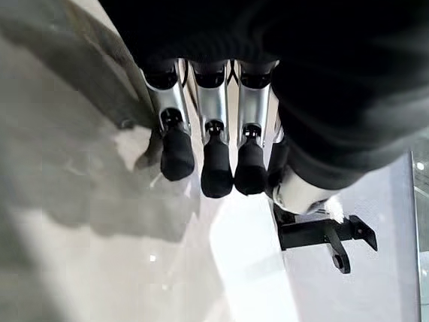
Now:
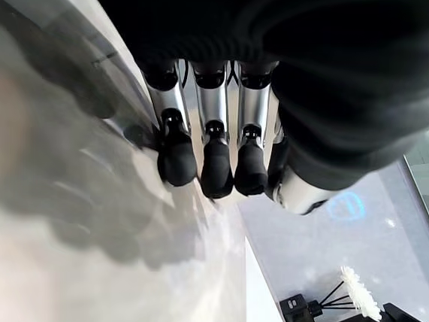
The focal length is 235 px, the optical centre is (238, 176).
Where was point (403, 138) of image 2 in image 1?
on the gripper
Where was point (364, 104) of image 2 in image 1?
on the gripper
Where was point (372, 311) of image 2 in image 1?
[338, 216]
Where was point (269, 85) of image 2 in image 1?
on the gripper
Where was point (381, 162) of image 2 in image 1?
on the gripper
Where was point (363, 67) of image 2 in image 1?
on the gripper
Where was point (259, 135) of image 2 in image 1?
on the gripper
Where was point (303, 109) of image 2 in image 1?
on the gripper
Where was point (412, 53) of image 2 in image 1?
on the gripper
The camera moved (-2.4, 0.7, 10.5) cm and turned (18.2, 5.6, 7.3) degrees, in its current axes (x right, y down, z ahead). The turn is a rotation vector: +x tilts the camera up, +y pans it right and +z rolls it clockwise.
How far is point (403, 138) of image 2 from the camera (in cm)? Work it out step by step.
Same point in image 1: it moves with the camera, so can't triangulate
Depth by eye ≈ 5.4 cm
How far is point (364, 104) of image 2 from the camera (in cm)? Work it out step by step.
Same point in image 1: it moves with the camera, so can't triangulate
Depth by eye ≈ 4.8 cm
